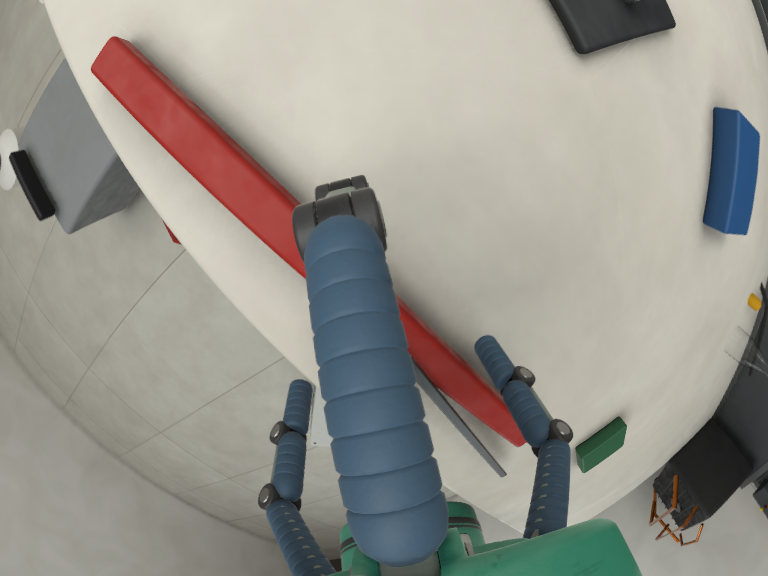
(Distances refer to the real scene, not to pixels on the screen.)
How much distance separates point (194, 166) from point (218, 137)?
22 mm

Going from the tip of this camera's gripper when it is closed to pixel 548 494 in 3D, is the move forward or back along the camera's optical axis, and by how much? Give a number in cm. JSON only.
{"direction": "back", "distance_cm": 9.1}

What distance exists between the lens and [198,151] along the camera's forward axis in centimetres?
13.9

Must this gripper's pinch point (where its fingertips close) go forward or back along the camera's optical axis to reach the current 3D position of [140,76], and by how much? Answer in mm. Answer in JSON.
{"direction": "back", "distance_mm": 66}

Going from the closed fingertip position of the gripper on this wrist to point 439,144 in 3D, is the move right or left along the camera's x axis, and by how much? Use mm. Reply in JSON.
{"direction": "right", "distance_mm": 38}

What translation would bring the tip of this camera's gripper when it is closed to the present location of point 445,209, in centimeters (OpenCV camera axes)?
(4.4, -7.3, 2.4)

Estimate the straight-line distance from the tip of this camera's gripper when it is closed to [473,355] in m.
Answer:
0.126

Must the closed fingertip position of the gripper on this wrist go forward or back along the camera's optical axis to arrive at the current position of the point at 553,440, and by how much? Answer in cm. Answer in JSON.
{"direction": "back", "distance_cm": 6.3}

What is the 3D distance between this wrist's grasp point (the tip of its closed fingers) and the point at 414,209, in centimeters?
7.8

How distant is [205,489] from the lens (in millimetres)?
1726

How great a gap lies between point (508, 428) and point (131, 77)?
1.446 ft

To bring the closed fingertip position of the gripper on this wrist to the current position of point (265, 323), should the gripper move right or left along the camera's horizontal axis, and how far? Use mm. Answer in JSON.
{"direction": "left", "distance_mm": 89}

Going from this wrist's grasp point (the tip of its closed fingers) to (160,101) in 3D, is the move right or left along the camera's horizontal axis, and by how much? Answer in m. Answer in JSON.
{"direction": "left", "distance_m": 0.128}

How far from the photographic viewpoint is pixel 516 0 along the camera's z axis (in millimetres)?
132

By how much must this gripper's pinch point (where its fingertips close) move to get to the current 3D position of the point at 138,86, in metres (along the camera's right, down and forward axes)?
(-0.146, -0.141, -0.064)

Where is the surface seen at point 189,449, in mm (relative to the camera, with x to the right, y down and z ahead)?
(-1245, 1034, 1478)

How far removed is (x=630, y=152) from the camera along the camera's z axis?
19.0cm

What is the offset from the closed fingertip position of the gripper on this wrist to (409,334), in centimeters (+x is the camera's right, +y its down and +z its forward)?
(2.0, 1.3, 3.6)

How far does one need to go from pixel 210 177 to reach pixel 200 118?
0.037 m

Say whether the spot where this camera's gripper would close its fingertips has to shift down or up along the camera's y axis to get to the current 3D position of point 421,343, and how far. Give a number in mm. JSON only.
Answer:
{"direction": "down", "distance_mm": 20}
